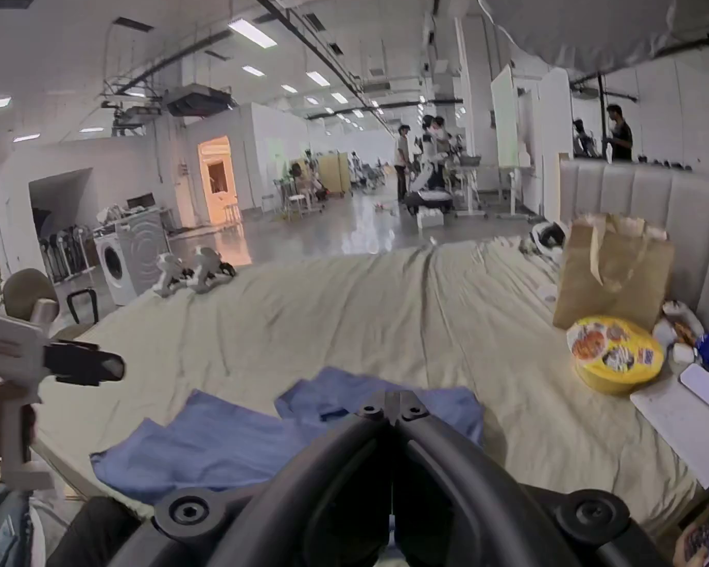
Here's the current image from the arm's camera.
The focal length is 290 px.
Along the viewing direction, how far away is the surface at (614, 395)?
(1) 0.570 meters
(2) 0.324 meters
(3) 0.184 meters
(2)
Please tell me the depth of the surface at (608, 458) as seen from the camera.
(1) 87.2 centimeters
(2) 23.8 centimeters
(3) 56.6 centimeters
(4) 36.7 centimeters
(2)
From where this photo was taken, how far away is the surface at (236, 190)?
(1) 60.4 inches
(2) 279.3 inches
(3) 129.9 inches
(2)
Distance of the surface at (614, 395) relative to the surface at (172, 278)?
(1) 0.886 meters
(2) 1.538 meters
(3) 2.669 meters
(2)
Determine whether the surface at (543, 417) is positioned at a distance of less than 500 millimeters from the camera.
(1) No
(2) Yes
(2)
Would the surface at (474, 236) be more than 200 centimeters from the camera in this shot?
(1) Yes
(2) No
(1)
